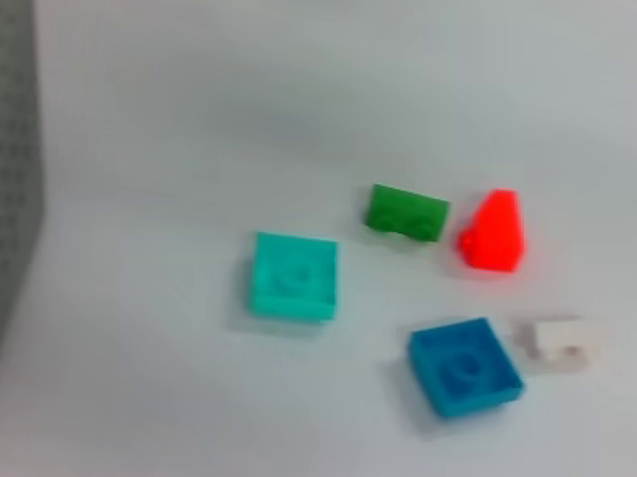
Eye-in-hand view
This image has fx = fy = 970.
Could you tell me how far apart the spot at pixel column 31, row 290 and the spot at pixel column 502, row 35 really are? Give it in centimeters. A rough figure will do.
27
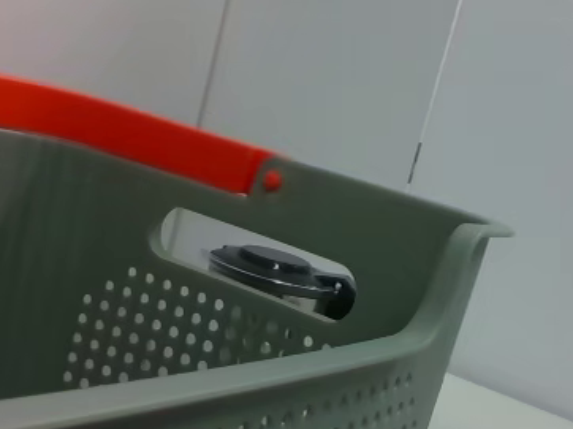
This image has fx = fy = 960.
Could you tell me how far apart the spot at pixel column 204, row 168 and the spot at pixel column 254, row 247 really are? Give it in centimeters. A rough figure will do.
17
